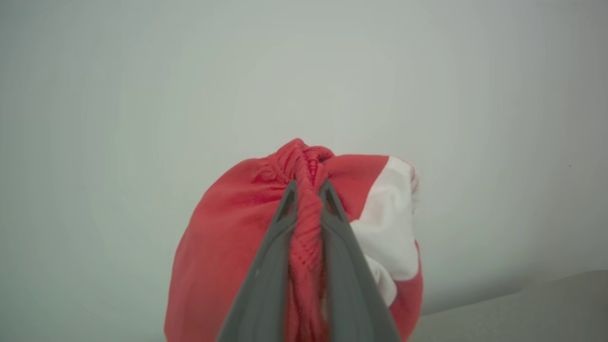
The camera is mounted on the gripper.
direct distance the pale wall at (142, 95)–the spot at pixel (203, 62): 3.7 in
direct distance the spot at pixel (481, 179)–the spot at pixel (501, 217): 4.9 in
direct distance the spot at pixel (542, 114)–the spot at pixel (144, 253): 30.8 in
